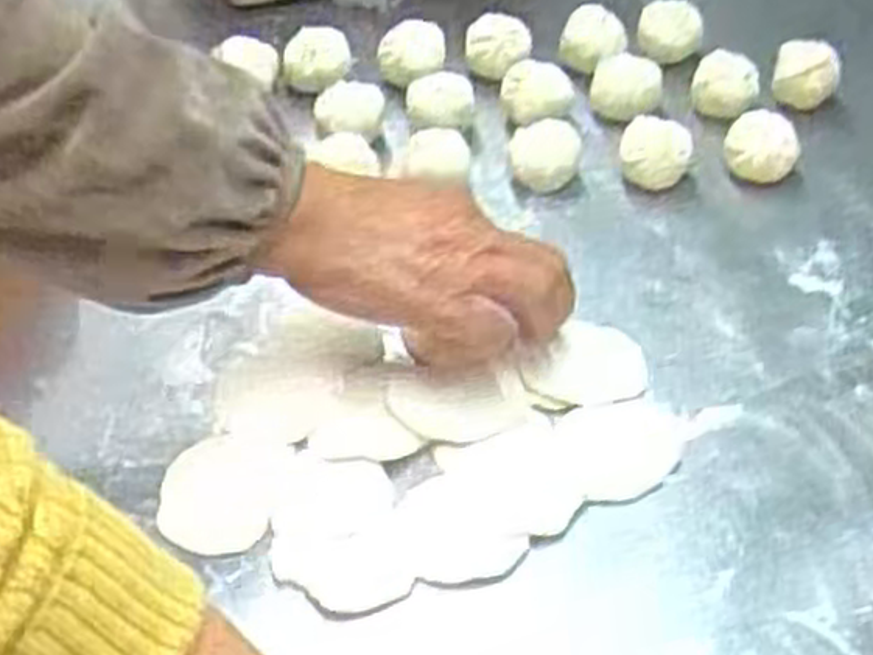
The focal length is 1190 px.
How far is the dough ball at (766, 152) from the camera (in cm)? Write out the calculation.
Edges: (761, 108), (761, 187)
True size ≈ 4.5 cm
Apparent size = 187 - 108 = 79 px
Distance = focal length * true size / apparent size = 1190 * 4.5 / 79 = 67.8 cm
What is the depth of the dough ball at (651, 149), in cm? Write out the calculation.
Edges: (654, 115), (654, 194)
True size ≈ 4.4 cm
Apparent size = 194 - 115 = 79 px
Distance = focal length * true size / apparent size = 1190 * 4.4 / 79 = 66.3 cm
